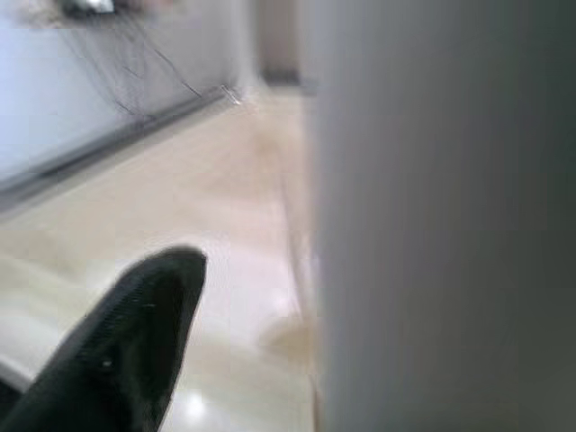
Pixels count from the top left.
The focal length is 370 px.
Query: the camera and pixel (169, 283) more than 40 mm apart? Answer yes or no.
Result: yes
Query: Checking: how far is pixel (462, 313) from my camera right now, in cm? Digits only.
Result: 4.2
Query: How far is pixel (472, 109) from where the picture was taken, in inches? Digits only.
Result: 1.4
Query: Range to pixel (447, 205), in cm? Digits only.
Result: 3.9
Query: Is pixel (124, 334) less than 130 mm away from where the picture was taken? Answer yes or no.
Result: yes
